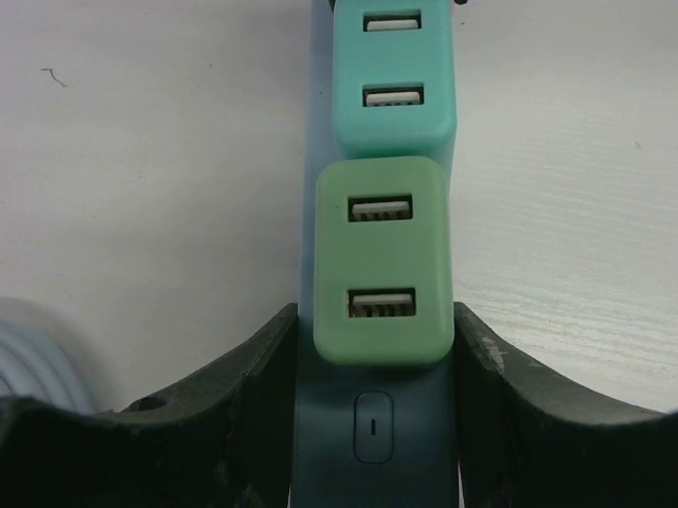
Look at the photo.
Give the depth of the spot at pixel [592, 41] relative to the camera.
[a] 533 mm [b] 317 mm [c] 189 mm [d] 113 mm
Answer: c
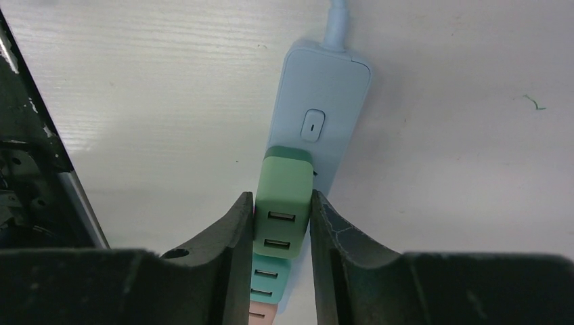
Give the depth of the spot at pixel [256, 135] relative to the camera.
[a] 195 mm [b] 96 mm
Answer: a
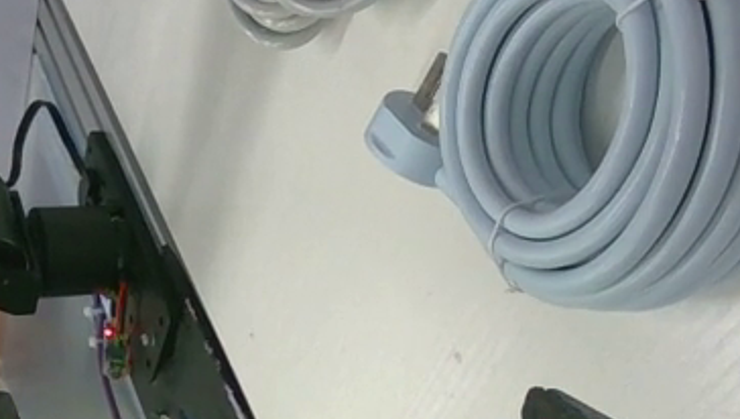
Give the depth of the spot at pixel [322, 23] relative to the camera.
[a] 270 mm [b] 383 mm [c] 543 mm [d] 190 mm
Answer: b
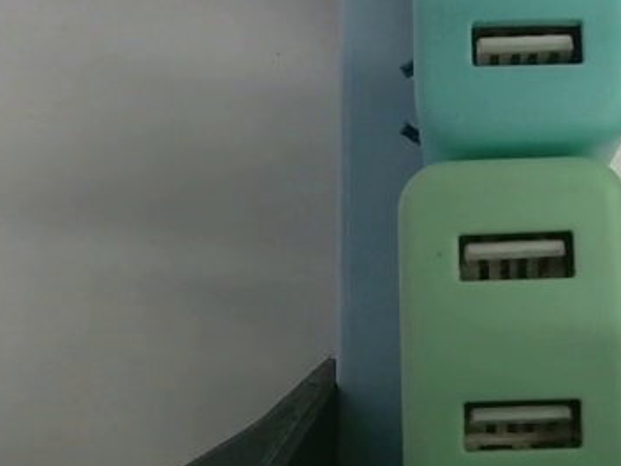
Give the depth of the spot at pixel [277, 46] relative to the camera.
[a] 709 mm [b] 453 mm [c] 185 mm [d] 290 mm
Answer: c
